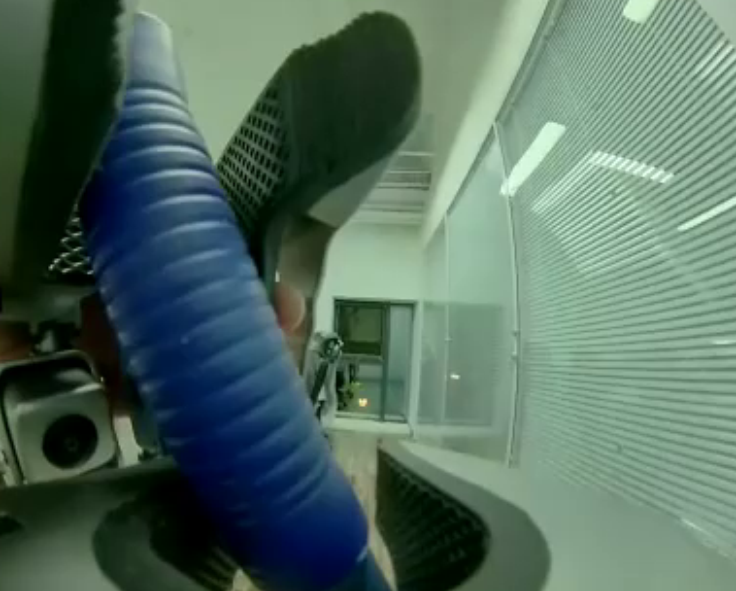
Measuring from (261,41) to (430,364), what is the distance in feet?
13.03

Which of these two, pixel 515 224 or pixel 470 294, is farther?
pixel 470 294

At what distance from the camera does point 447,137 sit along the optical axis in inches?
111.65

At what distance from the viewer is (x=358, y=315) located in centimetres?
472.9

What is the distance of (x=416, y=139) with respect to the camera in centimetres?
374.4

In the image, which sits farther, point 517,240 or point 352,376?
point 352,376

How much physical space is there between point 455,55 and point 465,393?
2.95 m

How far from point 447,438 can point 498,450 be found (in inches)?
42.11

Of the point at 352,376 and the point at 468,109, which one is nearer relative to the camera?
the point at 468,109

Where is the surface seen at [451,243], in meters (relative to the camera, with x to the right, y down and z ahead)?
(0.834, -0.507, 2.907)

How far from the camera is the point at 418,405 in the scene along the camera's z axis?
4.03m

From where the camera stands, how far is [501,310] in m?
1.74

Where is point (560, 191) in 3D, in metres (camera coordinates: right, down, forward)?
(0.834, -0.438, 1.150)

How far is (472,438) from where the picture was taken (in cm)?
195.5

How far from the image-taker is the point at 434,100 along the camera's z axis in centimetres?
314.0

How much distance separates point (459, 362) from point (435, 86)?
2950 mm

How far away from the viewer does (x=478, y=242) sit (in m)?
2.15
